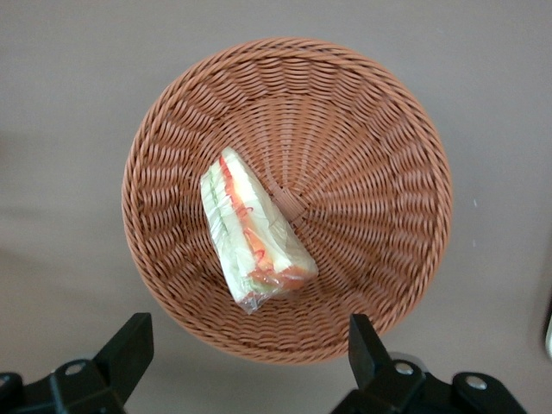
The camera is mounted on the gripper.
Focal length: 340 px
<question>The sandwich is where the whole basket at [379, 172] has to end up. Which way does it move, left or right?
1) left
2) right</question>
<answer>1</answer>
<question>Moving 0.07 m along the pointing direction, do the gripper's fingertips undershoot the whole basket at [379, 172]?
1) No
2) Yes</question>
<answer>2</answer>
